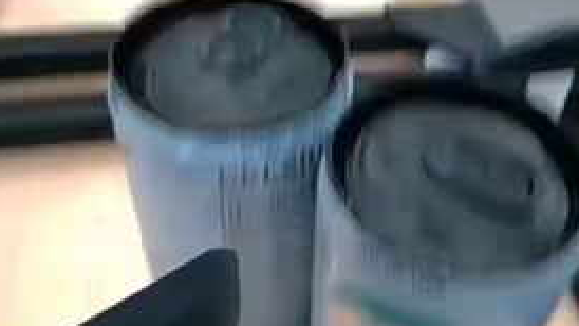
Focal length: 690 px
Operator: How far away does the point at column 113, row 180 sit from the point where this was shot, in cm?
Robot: 34.9 cm
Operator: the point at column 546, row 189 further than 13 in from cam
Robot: No
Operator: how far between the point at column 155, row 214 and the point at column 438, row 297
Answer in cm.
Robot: 7.4 cm
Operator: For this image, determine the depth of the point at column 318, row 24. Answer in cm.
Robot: 17.0 cm
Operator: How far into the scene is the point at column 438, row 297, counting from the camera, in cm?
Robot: 12.2 cm
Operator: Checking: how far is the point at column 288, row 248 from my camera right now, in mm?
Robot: 168 mm
